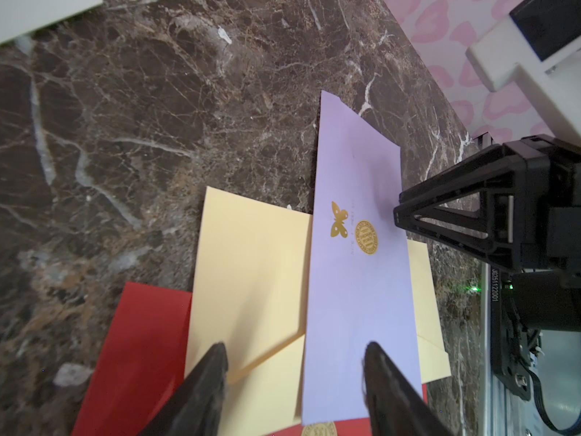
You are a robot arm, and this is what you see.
- Leave the leftmost of the two items and take the other. Which one gets taken, the cream envelope located at column 254, row 257 or the round gold seal located at column 366, row 237?
- the round gold seal
- Sweeping your eyes right to left across the picture, which one do you see second, the cream envelope located at column 254, row 257 or the round gold seal located at column 366, row 237?
- the cream envelope
- Reading the image from right to left, which do you come to first, the purple envelope located at column 359, row 295 or the red envelope located at column 145, row 340?
- the purple envelope
- Reading the photo row by row from the bottom, which of the red envelope located at column 145, row 340 or the cream envelope located at column 254, row 257 would you reach first?
- the red envelope
- If a scanner swept across the photo starting from its right edge, which would it reach first, the red envelope located at column 145, row 340 or the purple envelope located at column 359, row 295?
- the purple envelope
